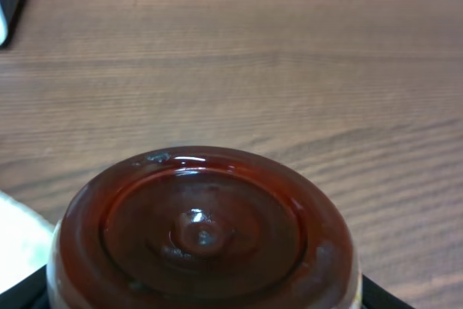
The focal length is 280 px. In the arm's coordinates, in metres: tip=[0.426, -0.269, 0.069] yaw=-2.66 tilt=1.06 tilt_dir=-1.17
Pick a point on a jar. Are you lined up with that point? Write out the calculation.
Jar: pixel (199, 228)
Going straight down, the gripper lands at: (196, 253)
Offset right in the image ≈ -0.002 m
Offset up in the image ≈ 0.003 m
Image right, in the arm's axes = (cos(yaw), sin(yaw)) = (cos(-2.66), sin(-2.66)) = (-0.886, -0.463)
Image up, in the arm's axes = (-sin(yaw), cos(yaw)) = (0.463, -0.886)
Move = offset right × image right + offset up × image up = -0.002 × (-0.886, -0.463) + 0.003 × (0.463, -0.886) = (0.003, -0.002) m
Goal = tip + move = (0.426, -0.269) + (0.003, -0.002) = (0.429, -0.271) m
Distance to move = √(0.003² + (-0.002)²) = 0.004 m
Lined up (within 0.02 m)? 0.004 < 0.02, so yes
